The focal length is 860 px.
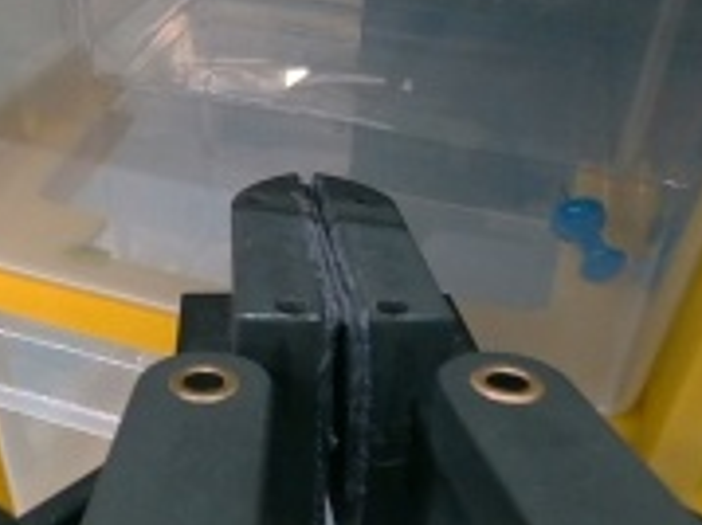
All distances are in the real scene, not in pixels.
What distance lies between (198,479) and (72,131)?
82 millimetres

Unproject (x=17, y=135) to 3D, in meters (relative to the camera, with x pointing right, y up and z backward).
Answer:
(-0.053, 0.020, -0.128)

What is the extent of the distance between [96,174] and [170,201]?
0.020 metres

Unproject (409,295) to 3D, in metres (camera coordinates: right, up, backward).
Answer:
(0.005, -0.003, -0.086)

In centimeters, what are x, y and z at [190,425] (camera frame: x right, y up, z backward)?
(-1.3, -1.3, -6.6)

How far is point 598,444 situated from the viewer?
68 millimetres

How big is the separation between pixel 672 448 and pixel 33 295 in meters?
0.100

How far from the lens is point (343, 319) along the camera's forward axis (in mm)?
85

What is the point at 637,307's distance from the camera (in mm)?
122

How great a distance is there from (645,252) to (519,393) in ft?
0.168

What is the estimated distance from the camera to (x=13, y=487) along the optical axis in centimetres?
18.8

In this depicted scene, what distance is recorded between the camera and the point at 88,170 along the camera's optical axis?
0.428ft

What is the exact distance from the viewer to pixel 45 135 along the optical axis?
0.128 metres

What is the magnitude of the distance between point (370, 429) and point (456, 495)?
1.4 centimetres

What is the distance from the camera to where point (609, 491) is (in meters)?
0.064

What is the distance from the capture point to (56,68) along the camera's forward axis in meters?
0.122

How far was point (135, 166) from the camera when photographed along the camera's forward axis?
123 millimetres
